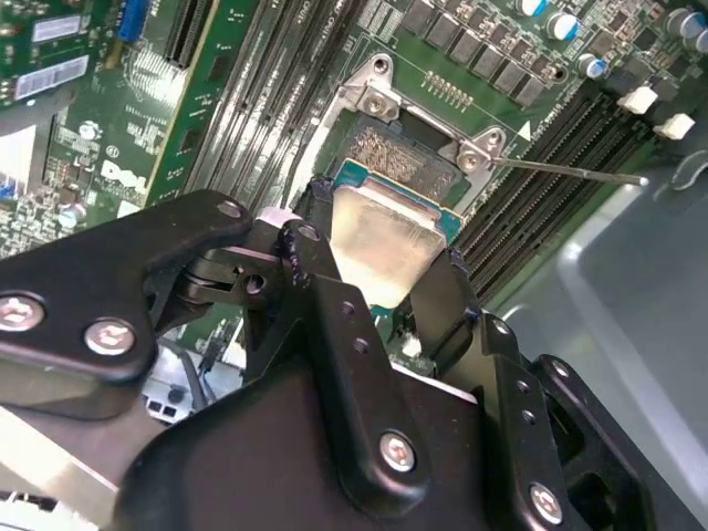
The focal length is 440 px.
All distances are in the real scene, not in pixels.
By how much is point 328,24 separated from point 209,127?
0.062m

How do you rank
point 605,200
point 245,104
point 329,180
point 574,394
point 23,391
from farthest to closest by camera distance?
point 605,200 → point 245,104 → point 329,180 → point 574,394 → point 23,391

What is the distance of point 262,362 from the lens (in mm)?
97

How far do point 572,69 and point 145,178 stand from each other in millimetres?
183

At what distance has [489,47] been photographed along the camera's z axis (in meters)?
0.159

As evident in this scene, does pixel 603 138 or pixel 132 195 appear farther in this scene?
pixel 132 195

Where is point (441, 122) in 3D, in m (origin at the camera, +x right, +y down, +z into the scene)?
(0.037, -0.057, 0.178)

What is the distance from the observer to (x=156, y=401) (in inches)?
11.45

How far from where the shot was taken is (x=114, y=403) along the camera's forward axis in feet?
0.193

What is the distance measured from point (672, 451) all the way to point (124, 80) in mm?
232

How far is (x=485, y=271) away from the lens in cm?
21.8

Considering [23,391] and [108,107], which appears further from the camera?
[108,107]

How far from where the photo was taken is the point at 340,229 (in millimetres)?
146

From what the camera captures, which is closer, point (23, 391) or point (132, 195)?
point (23, 391)

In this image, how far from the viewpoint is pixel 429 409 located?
0.270 feet

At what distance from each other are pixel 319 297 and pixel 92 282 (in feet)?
0.127

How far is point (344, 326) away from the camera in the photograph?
0.266ft

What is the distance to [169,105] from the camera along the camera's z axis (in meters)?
0.178

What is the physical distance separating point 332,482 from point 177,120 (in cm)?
13.1

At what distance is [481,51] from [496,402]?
0.132m

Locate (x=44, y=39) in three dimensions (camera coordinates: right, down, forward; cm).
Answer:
(-8.2, -6.0, 11.6)

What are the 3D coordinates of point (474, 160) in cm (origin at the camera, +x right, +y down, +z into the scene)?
(5.1, -4.3, 18.3)

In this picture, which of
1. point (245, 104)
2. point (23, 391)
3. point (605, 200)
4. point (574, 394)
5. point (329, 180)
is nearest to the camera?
point (23, 391)
